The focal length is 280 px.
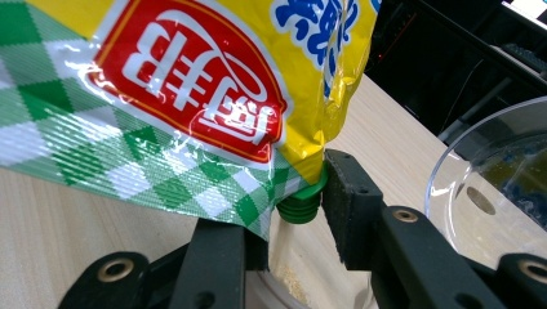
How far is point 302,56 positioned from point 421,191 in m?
0.343

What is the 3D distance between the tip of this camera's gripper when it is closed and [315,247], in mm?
138

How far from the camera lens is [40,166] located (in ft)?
0.145

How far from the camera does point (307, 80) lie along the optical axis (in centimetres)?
8.2

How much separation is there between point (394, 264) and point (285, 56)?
6.2 centimetres

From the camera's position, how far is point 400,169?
0.374m

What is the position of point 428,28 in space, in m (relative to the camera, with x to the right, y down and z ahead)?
(0.960, -0.776, 1.704)

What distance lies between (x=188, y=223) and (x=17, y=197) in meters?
0.100

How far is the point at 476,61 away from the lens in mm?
1512

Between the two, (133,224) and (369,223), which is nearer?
(369,223)

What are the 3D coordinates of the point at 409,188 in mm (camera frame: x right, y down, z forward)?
(172, 42, 350)

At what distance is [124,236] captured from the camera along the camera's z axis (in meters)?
0.174

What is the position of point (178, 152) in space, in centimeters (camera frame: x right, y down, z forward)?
(-2.1, -0.1, 6.2)

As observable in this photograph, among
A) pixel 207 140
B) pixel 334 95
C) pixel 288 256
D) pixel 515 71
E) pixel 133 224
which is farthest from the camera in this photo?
pixel 515 71

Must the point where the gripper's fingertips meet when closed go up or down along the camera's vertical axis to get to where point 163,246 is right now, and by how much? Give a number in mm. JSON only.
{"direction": "down", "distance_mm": 51}

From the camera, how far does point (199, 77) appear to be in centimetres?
6.1

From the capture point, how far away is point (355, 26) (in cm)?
10.9

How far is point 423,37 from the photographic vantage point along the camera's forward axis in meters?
1.737

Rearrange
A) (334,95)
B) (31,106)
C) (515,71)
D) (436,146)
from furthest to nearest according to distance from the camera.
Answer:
1. (515,71)
2. (436,146)
3. (334,95)
4. (31,106)

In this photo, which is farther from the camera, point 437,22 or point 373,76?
point 373,76

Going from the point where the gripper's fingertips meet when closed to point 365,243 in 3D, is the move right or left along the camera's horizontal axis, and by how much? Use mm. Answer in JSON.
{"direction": "right", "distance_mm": 18}

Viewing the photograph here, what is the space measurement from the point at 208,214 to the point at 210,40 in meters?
0.044

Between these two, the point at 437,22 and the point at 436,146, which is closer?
the point at 436,146

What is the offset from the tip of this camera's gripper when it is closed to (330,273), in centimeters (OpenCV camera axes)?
(3.7, 8.5, 10.7)

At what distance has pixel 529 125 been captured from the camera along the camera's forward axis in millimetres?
113

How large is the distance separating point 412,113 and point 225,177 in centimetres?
200.7

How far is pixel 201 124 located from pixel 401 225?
0.054 metres
